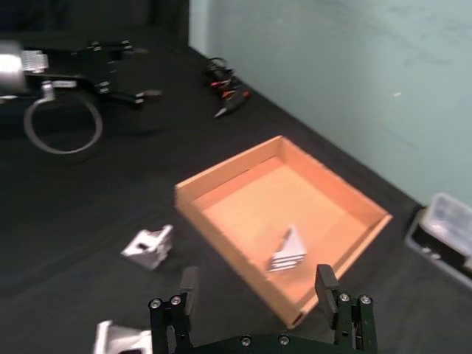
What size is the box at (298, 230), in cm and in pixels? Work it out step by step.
True size: about 20.0 cm
Endpoints: (228, 160), (341, 273)
Size in pixels = sqrt((341 - 228)^2 + (273 - 160)^2) = 160 px
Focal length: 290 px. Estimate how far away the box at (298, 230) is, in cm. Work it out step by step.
Distance from the camera = focal length * true size / size in pixels = 290 * 20.0 / 160 = 36.2 cm
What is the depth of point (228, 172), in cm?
41.4
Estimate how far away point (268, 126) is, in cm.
55.3
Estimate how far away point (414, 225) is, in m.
0.414
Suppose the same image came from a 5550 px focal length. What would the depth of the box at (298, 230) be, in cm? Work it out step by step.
Distance from the camera = focal length * true size / size in pixels = 5550 * 20.0 / 160 = 693.8 cm
